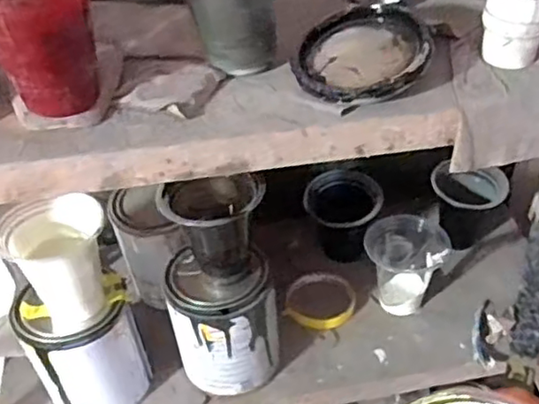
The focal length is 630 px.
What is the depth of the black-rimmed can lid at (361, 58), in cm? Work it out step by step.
Edges: (291, 60), (429, 60)
True size ≈ 9.7 cm
Size in pixels = 429 - 291 = 138 px
Depth = focal length × true size / size in pixels = 630 × 9.7 / 138 = 44.3 cm
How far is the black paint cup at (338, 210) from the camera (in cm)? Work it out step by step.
Edges: (343, 168), (343, 262)
True size ≈ 11.5 cm
Size in pixels = 262 - 168 = 94 px
Depth = focal length × true size / size in pixels = 630 × 11.5 / 94 = 77.1 cm
